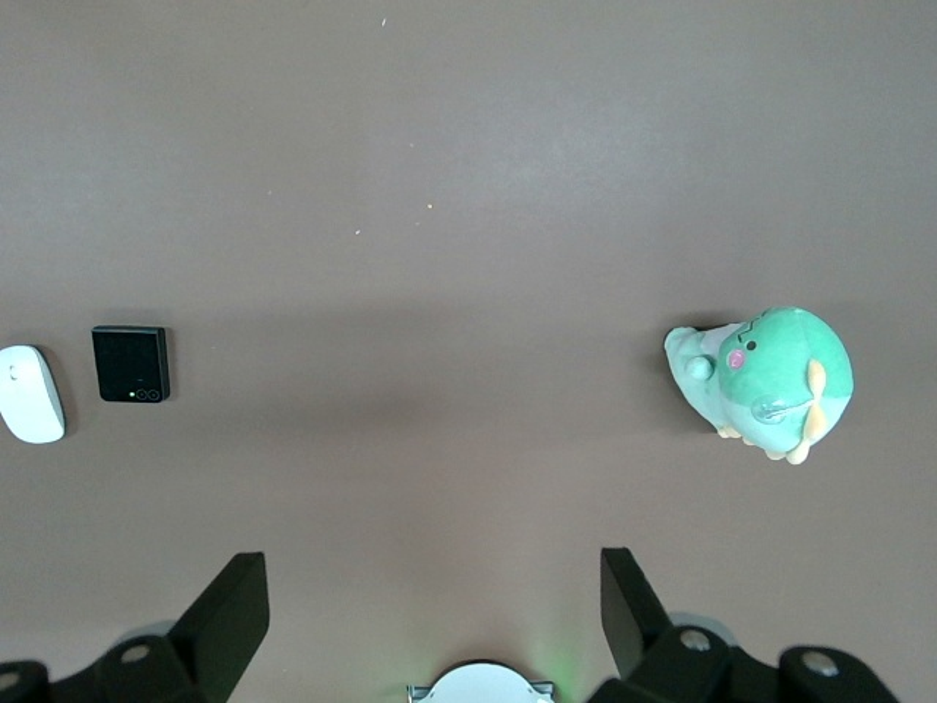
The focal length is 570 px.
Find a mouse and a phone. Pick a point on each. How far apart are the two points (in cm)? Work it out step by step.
Mouse: pixel (31, 393), depth ≈ 61.2 cm
Phone: pixel (131, 365), depth ≈ 61.0 cm
Difference across the image ≈ 11.5 cm
Depth difference = 61.2 - 61.0 = 0.2 cm
Straight-line distance = √(difference across the image² + depth difference²) = √(11.5² + 0.2²) = 11.5 cm
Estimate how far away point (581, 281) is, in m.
0.603
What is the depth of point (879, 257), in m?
0.595
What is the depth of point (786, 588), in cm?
68.8
